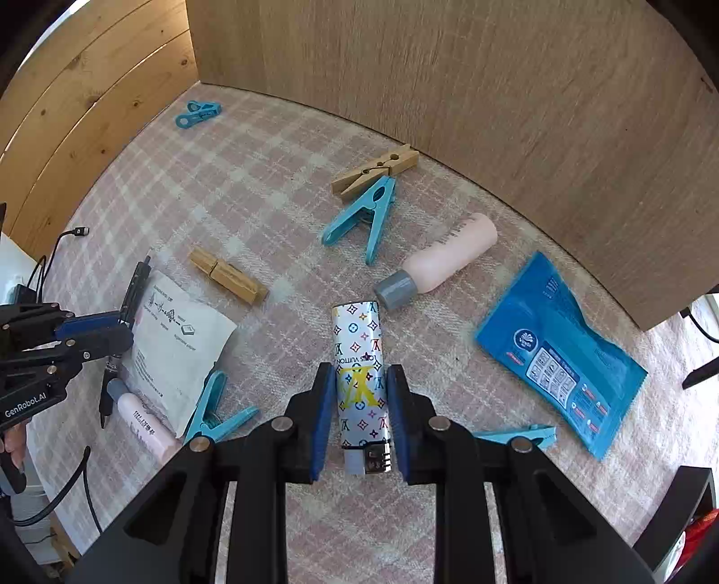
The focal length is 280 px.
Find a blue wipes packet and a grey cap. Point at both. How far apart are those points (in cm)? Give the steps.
Blue wipes packet: at (538, 333), depth ≈ 12.4 cm
Grey cap: at (395, 290), depth ≈ 12.5 cm
Offset in the image plane ≈ 8.1 cm
Depth offset = 12.5 − 12.4 = 0.1 cm
Straight-line distance = √(offset in the image plane² + depth offset²) = √(8.1² + 0.1²) = 8.1 cm
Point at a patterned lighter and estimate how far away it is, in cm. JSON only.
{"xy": [358, 333], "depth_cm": 12.3}
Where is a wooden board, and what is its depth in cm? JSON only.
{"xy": [522, 98], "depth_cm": 9.2}
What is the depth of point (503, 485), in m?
0.058
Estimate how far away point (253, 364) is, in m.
0.136
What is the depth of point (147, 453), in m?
0.122
